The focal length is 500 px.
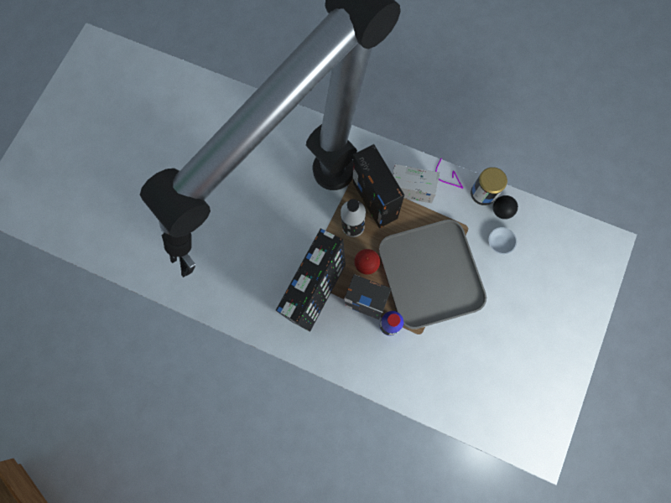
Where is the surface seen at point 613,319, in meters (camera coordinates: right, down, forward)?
(1.173, 0.288, 2.094)

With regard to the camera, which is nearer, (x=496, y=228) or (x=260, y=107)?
(x=260, y=107)

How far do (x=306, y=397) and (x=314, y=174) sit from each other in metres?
1.06

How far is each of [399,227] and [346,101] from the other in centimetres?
45.3

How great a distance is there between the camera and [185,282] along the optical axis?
139.6cm

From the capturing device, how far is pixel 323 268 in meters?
1.09

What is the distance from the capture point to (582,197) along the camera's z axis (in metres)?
2.22

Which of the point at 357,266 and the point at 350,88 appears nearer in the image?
the point at 350,88

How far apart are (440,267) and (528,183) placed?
1.10 m

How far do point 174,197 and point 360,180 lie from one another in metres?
0.55

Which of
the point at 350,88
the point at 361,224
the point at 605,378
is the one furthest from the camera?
the point at 605,378

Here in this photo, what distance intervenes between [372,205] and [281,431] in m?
1.16

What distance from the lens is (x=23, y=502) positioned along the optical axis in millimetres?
1810

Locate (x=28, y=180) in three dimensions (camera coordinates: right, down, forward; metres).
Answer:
(-0.920, -0.212, 1.486)

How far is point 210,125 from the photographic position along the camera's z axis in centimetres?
150.4

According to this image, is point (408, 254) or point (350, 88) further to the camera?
point (408, 254)

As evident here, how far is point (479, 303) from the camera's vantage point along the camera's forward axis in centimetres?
134.8

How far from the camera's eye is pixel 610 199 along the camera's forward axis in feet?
7.26

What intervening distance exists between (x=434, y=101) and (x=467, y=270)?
124.8 centimetres

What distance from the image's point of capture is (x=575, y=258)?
1370 mm

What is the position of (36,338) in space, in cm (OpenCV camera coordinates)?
(-130.6, 37.9, 216.9)

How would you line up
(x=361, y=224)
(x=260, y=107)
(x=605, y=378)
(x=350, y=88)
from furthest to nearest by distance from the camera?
(x=605, y=378) > (x=361, y=224) > (x=350, y=88) > (x=260, y=107)

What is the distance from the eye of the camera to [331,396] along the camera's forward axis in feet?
6.78
